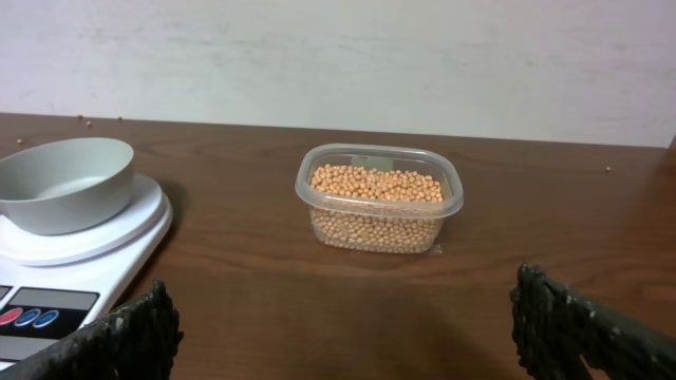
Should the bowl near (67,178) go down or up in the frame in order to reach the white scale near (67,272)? down
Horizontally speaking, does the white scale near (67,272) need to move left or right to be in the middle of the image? right
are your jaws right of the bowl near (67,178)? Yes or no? Yes
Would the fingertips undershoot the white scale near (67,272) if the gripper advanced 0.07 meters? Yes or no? Yes
